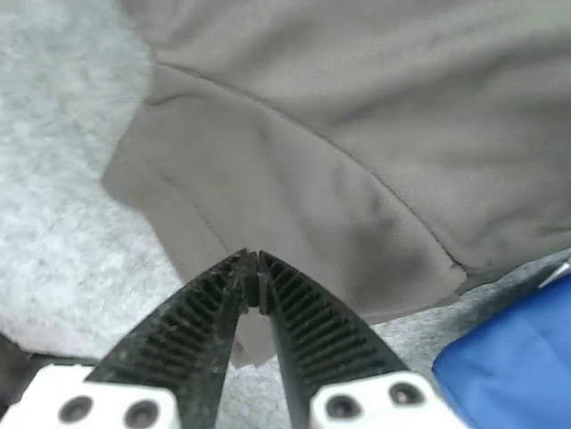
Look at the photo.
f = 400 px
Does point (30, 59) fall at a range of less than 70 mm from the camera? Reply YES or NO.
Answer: NO
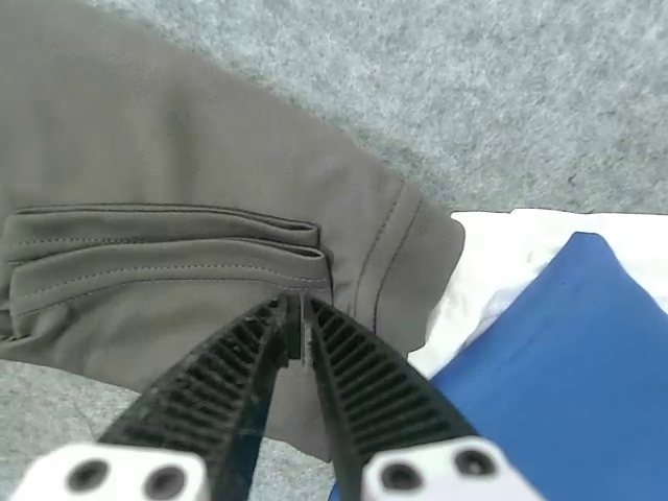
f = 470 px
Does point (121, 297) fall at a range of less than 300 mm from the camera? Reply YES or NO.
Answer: YES
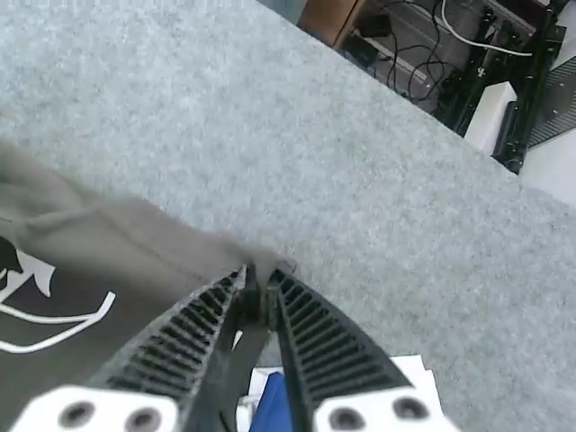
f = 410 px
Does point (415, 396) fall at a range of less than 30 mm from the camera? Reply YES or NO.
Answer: NO
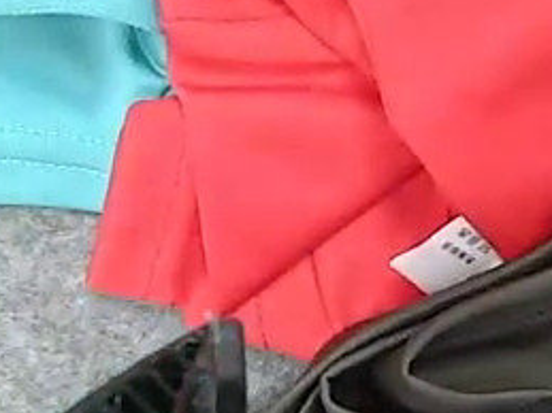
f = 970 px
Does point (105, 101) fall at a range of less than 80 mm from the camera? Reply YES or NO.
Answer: NO
